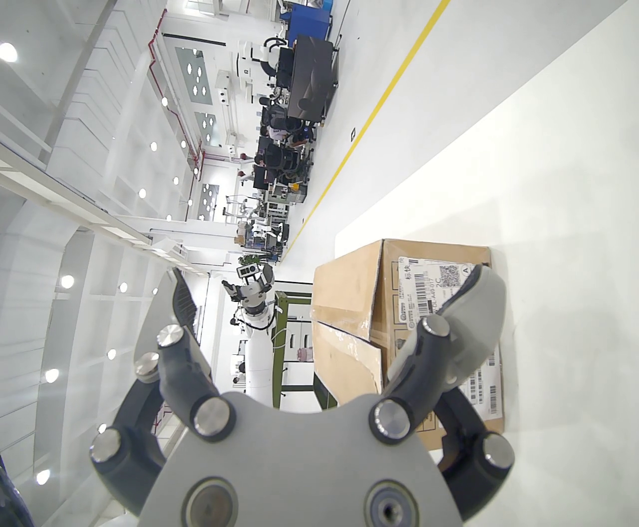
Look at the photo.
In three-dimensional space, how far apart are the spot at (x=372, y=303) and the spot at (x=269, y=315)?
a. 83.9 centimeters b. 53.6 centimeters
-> b.
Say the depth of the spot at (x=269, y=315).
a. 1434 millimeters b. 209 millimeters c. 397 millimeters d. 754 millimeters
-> d.
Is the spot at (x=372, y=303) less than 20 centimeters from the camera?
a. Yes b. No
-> b.
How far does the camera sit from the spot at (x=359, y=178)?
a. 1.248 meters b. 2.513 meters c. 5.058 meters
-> b.
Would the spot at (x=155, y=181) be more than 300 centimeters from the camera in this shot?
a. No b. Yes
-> b.
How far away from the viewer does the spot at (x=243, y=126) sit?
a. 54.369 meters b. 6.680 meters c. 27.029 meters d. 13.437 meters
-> b.
